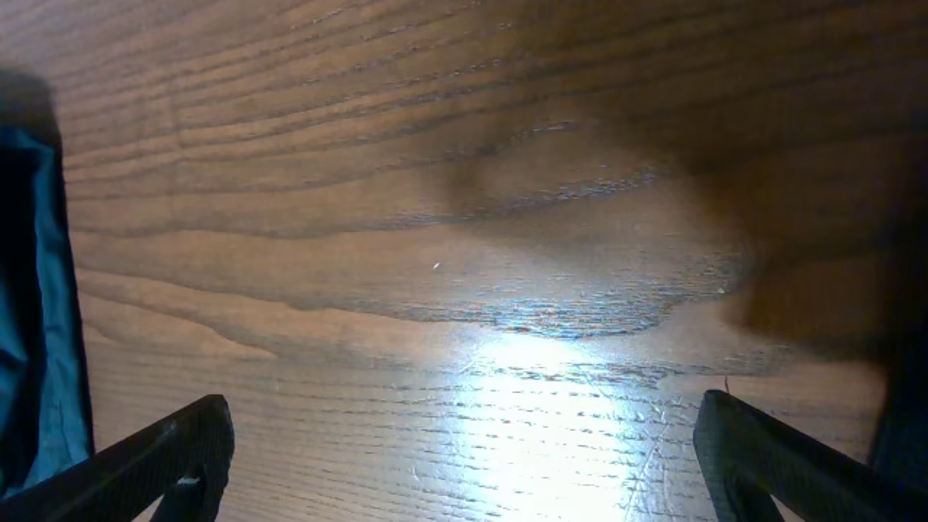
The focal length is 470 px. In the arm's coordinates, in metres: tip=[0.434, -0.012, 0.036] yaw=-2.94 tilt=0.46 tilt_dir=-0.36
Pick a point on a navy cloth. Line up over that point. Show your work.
Navy cloth: pixel (47, 435)
Spot straight below the gripper: (523, 351)
Error right in the image: about -0.284 m
Error up in the image: about -0.100 m
Image right, in the arm's axes = (cos(yaw), sin(yaw)) = (cos(-2.94), sin(-2.94)) = (-0.980, -0.200)
Image up, in the arm's axes = (-sin(yaw), cos(yaw)) = (0.200, -0.980)
Move = error right * image right + error up * image up = -0.284 * (-0.980, -0.200) + (-0.100) * (0.200, -0.980) = (0.258, 0.155) m
New position = tip + move = (0.434, -0.012) + (0.258, 0.155) = (0.692, 0.143) m
Length of the move = sqrt(0.258^2 + 0.155^2) = 0.301 m
Already lined up (within 0.02 m)? 0.301 >= 0.02, so no
